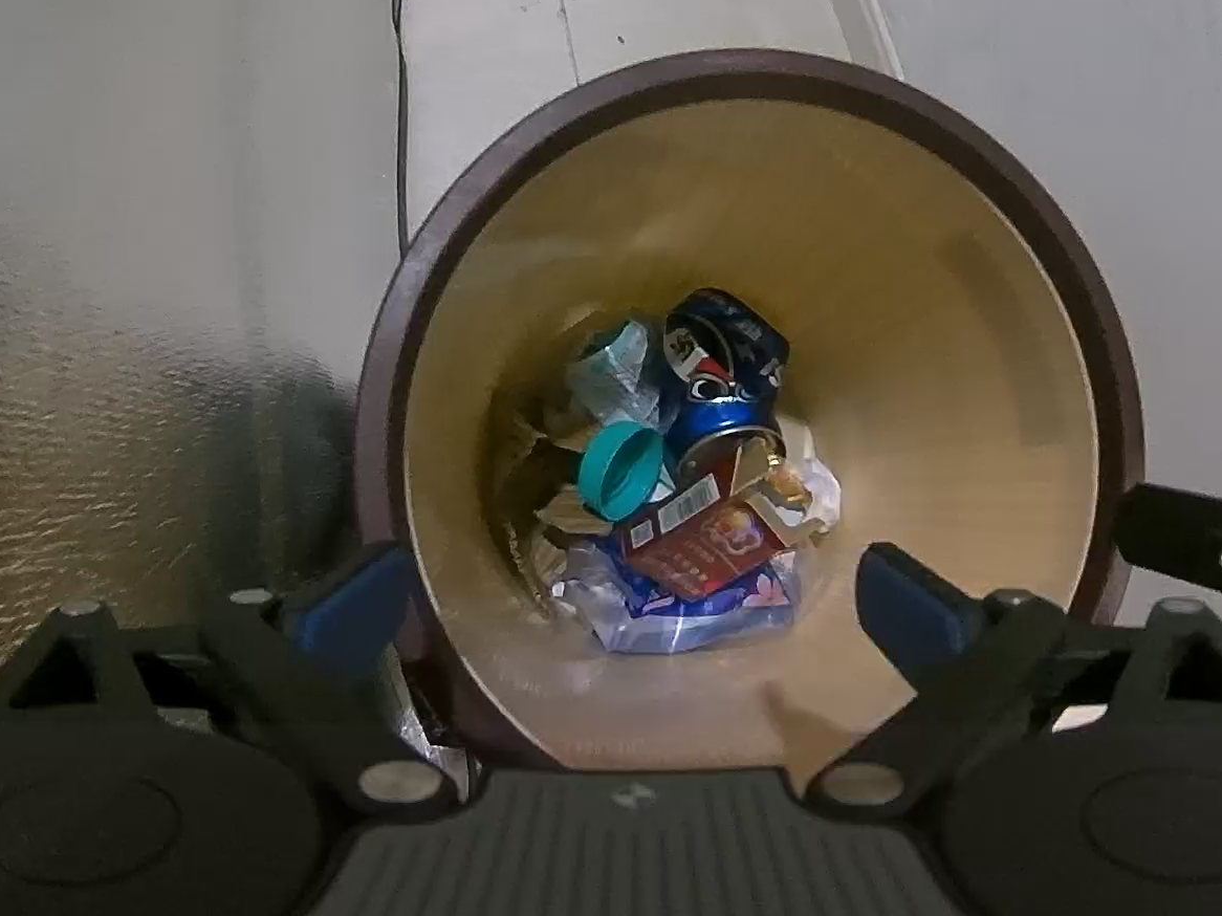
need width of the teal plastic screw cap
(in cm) 4.1cm
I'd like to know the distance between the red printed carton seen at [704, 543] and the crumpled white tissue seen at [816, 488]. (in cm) 8.1cm
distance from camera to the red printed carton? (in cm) 37.6cm
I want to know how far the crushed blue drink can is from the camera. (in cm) 38.0cm
